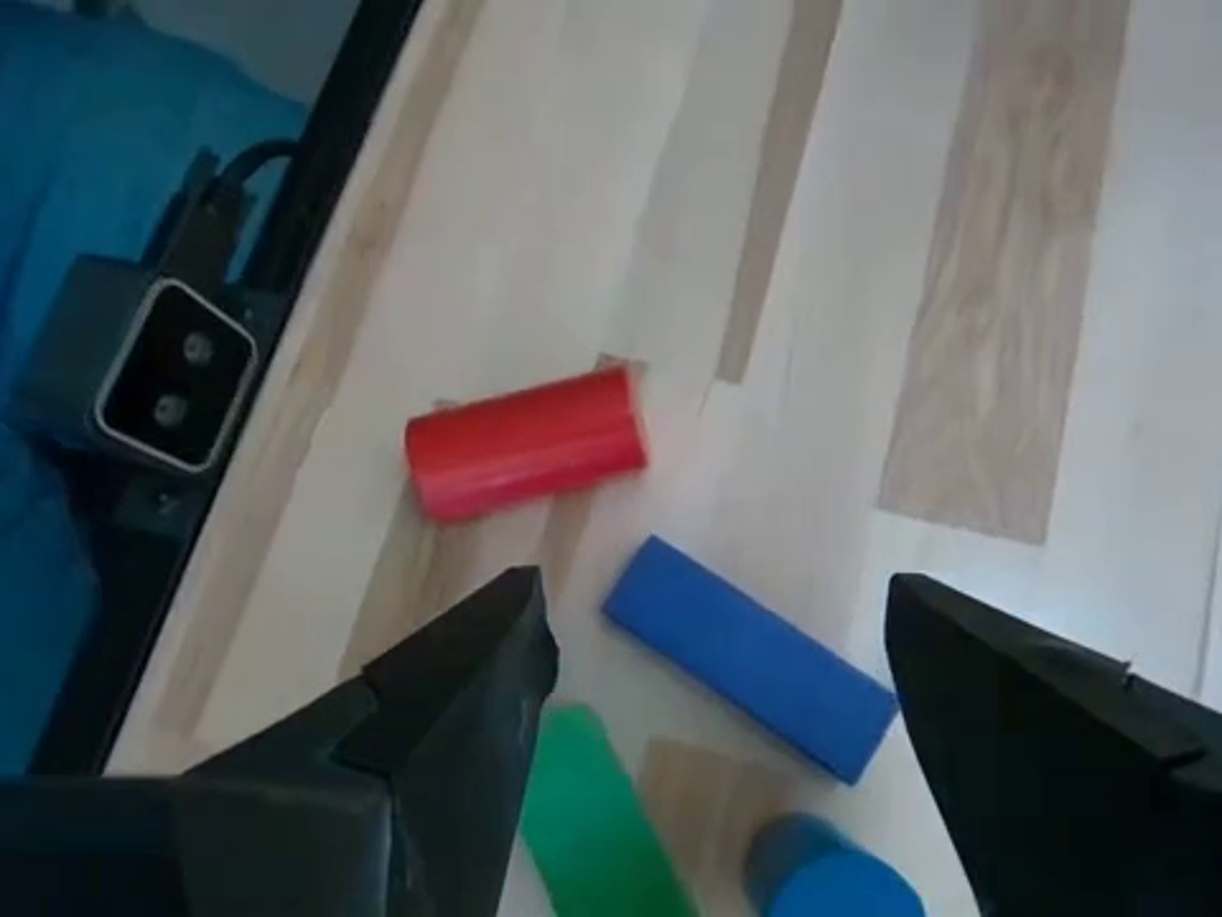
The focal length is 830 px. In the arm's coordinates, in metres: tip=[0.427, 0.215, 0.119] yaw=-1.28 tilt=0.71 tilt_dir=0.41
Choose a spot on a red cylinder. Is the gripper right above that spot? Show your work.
Red cylinder: pixel (515, 447)
Going straight down, the gripper lands at: (729, 675)
Error right in the picture ≈ -0.052 m
Error up in the picture ≈ 0.055 m
Picture right, in the arm's axes = (cos(yaw), sin(yaw)) = (cos(-1.28), sin(-1.28)) = (0.287, -0.958)
Picture up, in the arm's axes = (-sin(yaw), cos(yaw)) = (0.958, 0.287)
Move = error right × picture right + error up × picture up = -0.052 × (0.287, -0.958) + 0.055 × (0.958, 0.287) = (0.038, 0.066) m
Goal = tip + move = (0.427, 0.215) + (0.038, 0.066) = (0.465, 0.281) m
Distance to move = √(0.038² + 0.066²) = 0.076 m
Lined up (within 0.02 m)? 0.076 ≥ 0.02, so no
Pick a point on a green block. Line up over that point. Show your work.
Green block: pixel (589, 831)
Going straight down, the gripper lands at: (729, 675)
Error right in the picture ≈ -0.035 m
Error up in the picture ≈ -0.037 m
Picture right, in the arm's axes = (cos(yaw), sin(yaw)) = (cos(-1.28), sin(-1.28)) = (0.287, -0.958)
Picture up, in the arm's axes = (-sin(yaw), cos(yaw)) = (0.958, 0.287)
Move = error right × picture right + error up × picture up = -0.035 × (0.287, -0.958) + (-0.037) × (0.958, 0.287) = (-0.045, 0.023) m
Goal = tip + move = (0.427, 0.215) + (-0.045, 0.023) = (0.382, 0.238) m
Distance to move = √((-0.045)² + 0.023²) = 0.051 m
Already lined up (within 0.02 m)? 0.051 ≥ 0.02, so no
